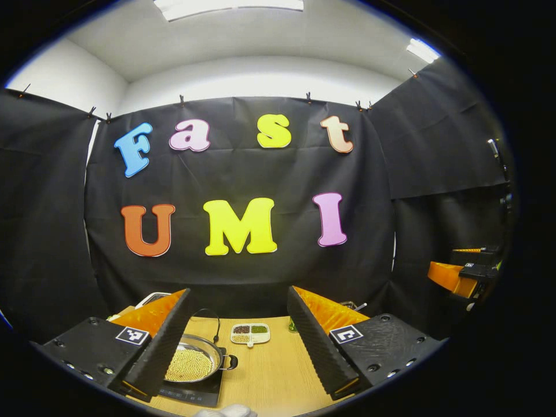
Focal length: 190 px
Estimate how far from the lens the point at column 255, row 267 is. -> 0.807 m
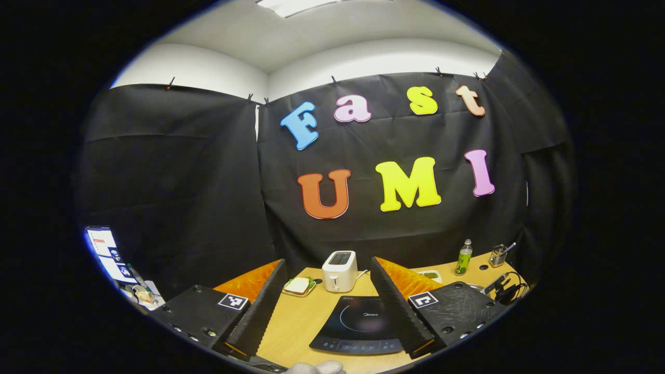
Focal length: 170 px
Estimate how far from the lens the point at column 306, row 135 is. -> 0.927 m
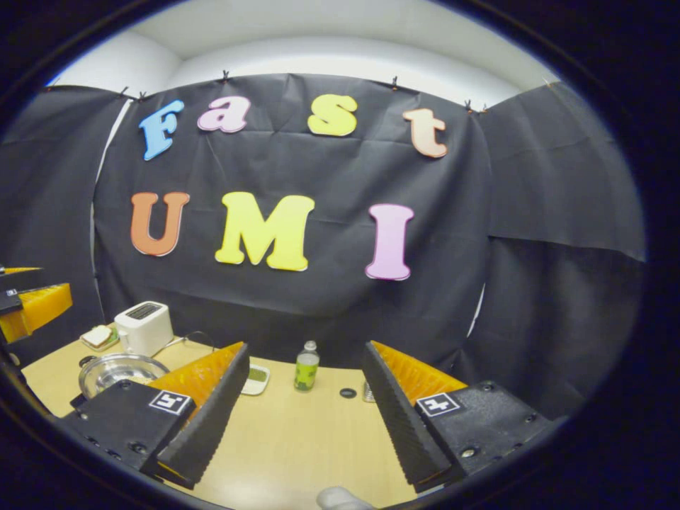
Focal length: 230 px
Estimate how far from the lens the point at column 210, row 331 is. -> 0.729 m
